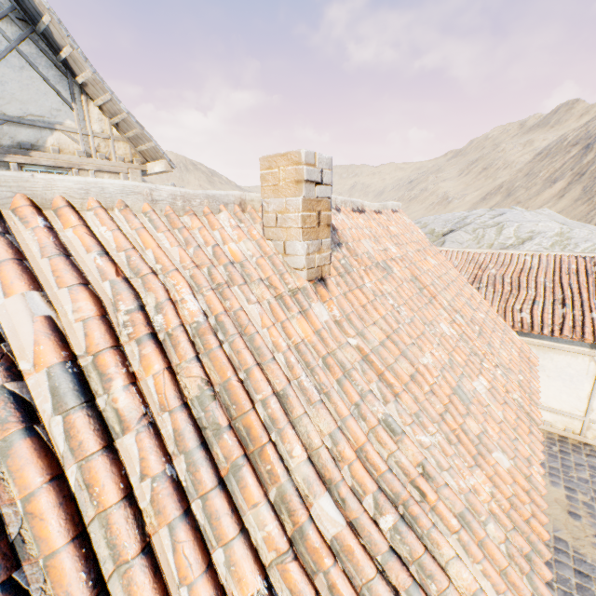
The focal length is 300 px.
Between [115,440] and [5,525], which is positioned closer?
[5,525]

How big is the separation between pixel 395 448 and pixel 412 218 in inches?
3150

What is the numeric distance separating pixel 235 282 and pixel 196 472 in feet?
4.49

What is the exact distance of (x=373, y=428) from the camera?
2281 mm

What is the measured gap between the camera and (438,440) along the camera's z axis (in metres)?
2.64

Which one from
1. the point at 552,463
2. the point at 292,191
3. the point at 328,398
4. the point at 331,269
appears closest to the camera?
the point at 328,398

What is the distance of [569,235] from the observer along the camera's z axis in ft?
62.7

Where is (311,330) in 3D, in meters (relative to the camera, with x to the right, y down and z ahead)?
(0.11, 0.27, 2.52)

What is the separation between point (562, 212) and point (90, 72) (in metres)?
50.8

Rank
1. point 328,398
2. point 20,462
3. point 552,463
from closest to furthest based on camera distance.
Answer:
point 20,462 → point 328,398 → point 552,463

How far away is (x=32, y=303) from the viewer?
57.2 inches

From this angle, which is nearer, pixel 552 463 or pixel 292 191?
pixel 292 191

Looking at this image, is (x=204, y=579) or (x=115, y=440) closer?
(x=204, y=579)

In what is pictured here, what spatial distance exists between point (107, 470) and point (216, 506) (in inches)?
19.9

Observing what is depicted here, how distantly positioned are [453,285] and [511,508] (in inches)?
155

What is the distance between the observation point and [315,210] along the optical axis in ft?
9.58

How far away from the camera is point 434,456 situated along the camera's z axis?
248cm

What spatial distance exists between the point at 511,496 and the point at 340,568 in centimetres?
215

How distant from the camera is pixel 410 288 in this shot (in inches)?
173

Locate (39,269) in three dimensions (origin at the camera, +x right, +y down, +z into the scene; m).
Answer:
(-1.41, -0.15, 1.62)

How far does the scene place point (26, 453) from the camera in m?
1.14

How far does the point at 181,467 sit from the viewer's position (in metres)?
1.44

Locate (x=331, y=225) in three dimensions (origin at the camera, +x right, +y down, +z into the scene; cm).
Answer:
(47, -99, 410)
